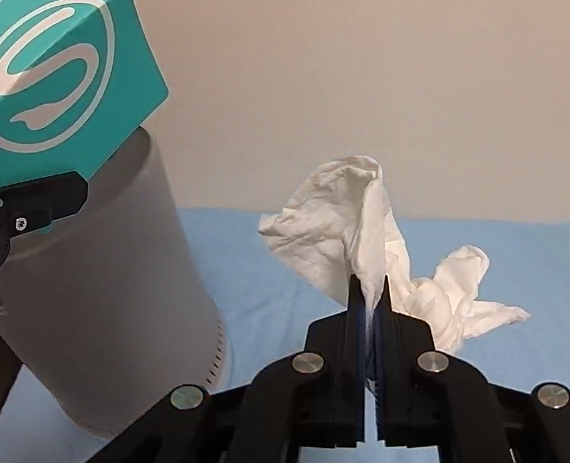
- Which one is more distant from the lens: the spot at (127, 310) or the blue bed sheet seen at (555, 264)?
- The blue bed sheet seen at (555, 264).
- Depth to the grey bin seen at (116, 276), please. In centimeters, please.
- Approx. 25 cm.
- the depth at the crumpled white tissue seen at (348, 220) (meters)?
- Approx. 0.12 m.
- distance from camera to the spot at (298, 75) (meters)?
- Approx. 0.54 m.
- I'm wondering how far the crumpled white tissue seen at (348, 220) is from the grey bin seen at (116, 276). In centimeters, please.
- Approx. 19 cm.
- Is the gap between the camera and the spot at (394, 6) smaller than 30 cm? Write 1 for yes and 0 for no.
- 0
